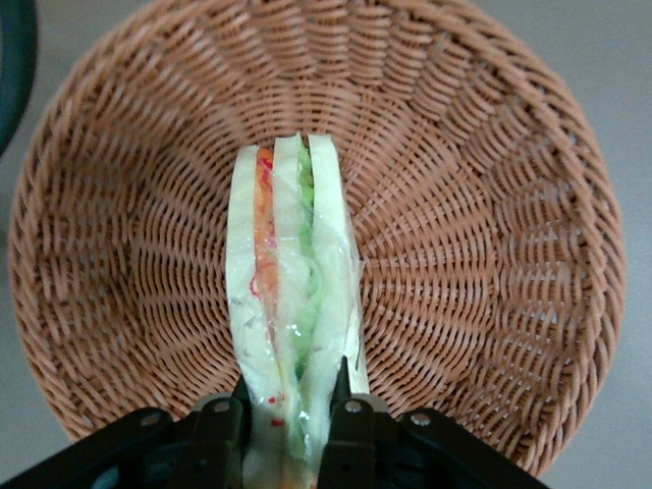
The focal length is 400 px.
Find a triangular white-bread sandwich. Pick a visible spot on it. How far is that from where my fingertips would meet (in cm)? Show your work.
Where the fingertips would meet: at (299, 376), depth ≈ 16.3 cm
Triangular white-bread sandwich: at (292, 262), depth ≈ 14.4 cm
Forward = object depth - fingertip depth = 14.4 - 16.3 = -1.9 cm
Right of the fingertips ≈ -0.1 cm
Down from the fingertips ≈ -4.8 cm
Distance = sqrt(forward^2 + right^2 + down^2) = sqrt((-1.9)^2 + (-0.1)^2 + (-4.8)^2) = 5.2 cm
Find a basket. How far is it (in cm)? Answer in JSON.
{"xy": [483, 206], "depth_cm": 21.2}
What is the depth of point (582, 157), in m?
0.166
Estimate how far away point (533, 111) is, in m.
0.166
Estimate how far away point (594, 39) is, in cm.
20.8
